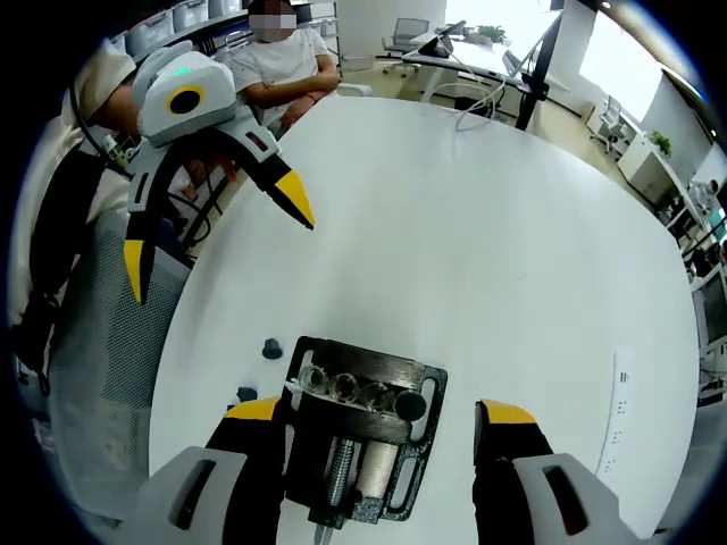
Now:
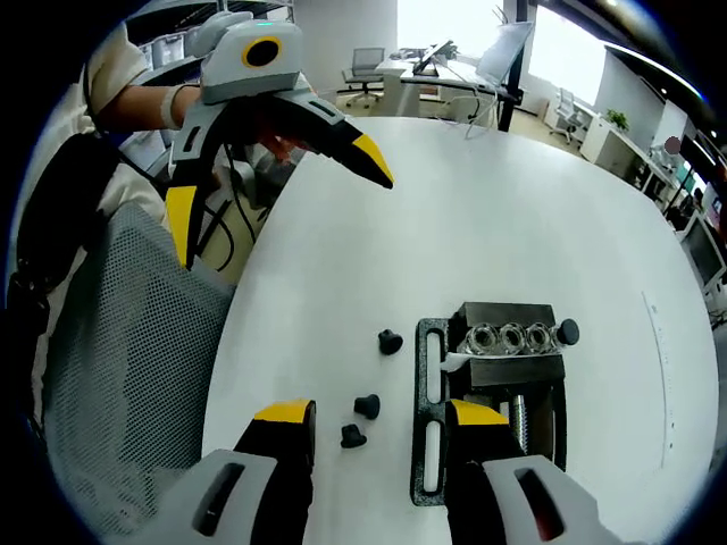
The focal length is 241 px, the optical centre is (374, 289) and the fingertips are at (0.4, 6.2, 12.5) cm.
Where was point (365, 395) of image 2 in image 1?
[245, 386]
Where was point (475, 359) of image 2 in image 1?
[305, 393]
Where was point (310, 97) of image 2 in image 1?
[249, 126]
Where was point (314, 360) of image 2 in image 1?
[220, 349]
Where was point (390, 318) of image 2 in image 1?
[280, 328]
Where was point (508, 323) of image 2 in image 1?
[345, 372]
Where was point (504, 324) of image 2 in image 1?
[342, 372]
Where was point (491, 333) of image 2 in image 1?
[325, 375]
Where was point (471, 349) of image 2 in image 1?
[305, 383]
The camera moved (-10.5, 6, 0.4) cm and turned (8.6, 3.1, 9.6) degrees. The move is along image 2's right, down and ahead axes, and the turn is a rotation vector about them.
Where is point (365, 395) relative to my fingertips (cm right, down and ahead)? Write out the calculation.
Same point in image 1: (245, 386)
Lens distortion: too large to triangulate
Depth by eye ≈ 16.9 cm
Right of the camera ≈ -0.7 cm
Down from the camera ≈ 8.0 cm
From the fingertips = (right, down, depth) − fingertips = (-0.7, 8.0, 16.9) − (0.4, 6.2, 12.5) = (-1.1, 1.8, 4.4) cm
Between the fingers? no
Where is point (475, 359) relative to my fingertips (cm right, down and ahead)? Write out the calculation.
Same point in image 1: (305, 393)
Lens distortion: too large to triangulate
Depth by eye ≈ 13.6 cm
Right of the camera ≈ 6.2 cm
Down from the camera ≈ 4.4 cm
From the fingertips = (right, down, depth) − fingertips = (6.2, 4.4, 13.6) − (0.4, 6.2, 12.5) = (5.8, -1.8, 1.1) cm
Between the fingers? no
